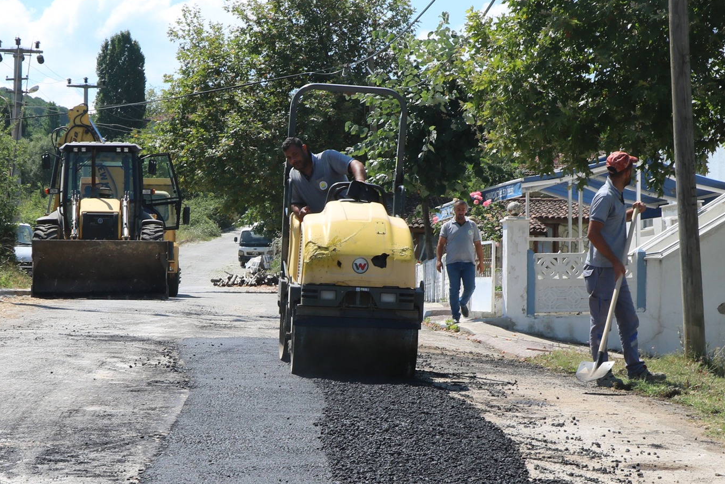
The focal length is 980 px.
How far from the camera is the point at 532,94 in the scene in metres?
11.8

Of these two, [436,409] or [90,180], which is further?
[90,180]

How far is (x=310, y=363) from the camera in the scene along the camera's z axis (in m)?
7.94

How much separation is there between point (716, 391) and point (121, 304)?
30.9 ft

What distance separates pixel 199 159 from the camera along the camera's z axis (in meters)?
30.4

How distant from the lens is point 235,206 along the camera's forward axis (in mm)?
31083

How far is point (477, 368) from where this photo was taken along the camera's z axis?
9544 millimetres

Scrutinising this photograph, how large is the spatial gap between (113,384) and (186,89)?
25.1 metres

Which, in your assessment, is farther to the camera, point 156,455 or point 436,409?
point 436,409

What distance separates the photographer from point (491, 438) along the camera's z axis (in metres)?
6.03

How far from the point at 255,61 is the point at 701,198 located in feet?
49.5

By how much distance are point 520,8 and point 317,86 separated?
14.2 feet

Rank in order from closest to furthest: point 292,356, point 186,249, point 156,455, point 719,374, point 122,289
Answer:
point 156,455, point 292,356, point 719,374, point 122,289, point 186,249

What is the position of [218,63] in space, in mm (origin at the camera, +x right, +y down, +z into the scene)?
(-4618, -5717, 31305)

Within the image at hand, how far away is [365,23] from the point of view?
30798 mm

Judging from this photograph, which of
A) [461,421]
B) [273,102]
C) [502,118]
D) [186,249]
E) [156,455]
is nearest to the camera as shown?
[156,455]

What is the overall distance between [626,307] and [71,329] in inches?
241

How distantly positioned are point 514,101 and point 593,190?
10.2 metres

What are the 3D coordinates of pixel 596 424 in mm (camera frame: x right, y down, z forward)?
(1638, 1283, 6912)

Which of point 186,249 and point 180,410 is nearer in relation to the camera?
point 180,410

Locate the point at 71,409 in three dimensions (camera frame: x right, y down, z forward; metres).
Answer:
(-2.00, 1.15, 6.61)

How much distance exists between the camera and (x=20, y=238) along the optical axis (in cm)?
2467

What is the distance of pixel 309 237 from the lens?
7645 mm
